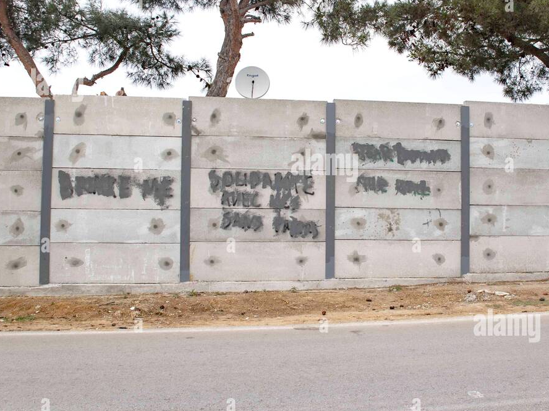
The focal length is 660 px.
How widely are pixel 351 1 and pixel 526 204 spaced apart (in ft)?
23.5

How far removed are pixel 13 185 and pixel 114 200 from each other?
1509 mm

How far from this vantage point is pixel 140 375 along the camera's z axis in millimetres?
5745

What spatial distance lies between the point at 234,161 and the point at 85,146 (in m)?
2.30

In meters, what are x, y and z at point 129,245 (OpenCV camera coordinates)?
(-2.25, 0.62, 10.49)

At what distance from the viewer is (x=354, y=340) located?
7105mm

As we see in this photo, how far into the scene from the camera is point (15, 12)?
53.9 ft

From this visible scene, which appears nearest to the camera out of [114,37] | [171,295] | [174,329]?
[174,329]

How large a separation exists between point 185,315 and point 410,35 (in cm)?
1028

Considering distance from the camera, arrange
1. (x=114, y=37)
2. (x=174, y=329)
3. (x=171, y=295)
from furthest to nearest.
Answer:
1. (x=114, y=37)
2. (x=171, y=295)
3. (x=174, y=329)

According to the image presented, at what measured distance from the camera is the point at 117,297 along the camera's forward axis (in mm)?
10083

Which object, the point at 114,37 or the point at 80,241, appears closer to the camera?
the point at 80,241

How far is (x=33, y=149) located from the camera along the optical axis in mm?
10454

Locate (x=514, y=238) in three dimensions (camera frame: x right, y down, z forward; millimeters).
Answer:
(4132, 573, 11127)

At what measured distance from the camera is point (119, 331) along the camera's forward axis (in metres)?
7.98

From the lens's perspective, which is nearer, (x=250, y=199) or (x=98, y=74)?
(x=250, y=199)

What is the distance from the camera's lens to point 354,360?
20.4 feet

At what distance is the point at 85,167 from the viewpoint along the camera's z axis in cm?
1049

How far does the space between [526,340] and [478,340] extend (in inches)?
20.0

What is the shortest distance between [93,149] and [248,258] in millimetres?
2955

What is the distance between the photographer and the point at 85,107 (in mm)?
10518

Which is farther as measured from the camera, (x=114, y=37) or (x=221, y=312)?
(x=114, y=37)

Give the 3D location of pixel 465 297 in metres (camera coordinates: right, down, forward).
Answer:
(2.87, 1.39, 9.74)
